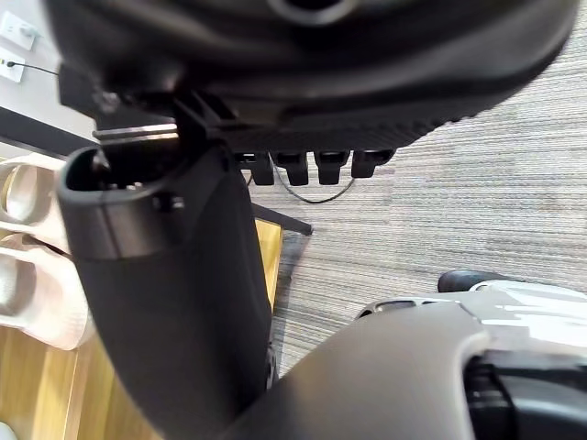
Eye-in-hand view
camera to pixel 259,302 distance pls
(in inches) Roughly is fine. Answer: 3 inches
How far do you reckon pixel 457,180 is from pixel 234,35? (in inches) Roughly is fine. Answer: 24 inches
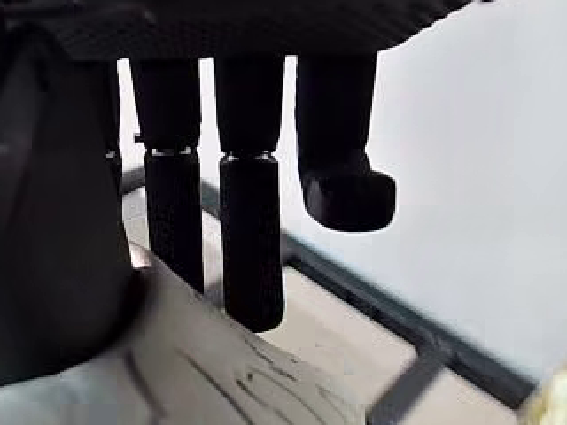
camera to pixel 170,264 distance pls
(in inches) Roughly is fine. Answer: 5 inches
How far do you reckon pixel 170,264 is from pixel 57,363? (in inches) Roughly is fine. Answer: 3 inches
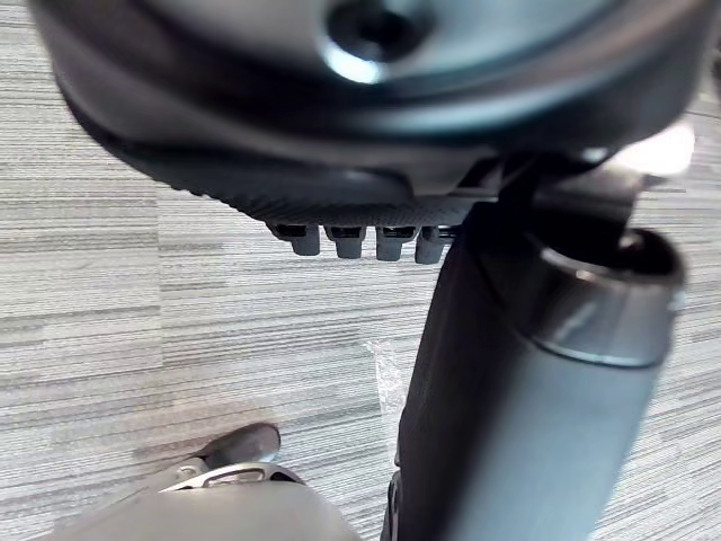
camera to pixel 33,276 distance pls
(in inches) Roughly is fine. Answer: 19 inches
How far do you reckon pixel 436,436 is from pixel 81,179? (in inches) Roughly is fine. Answer: 27 inches
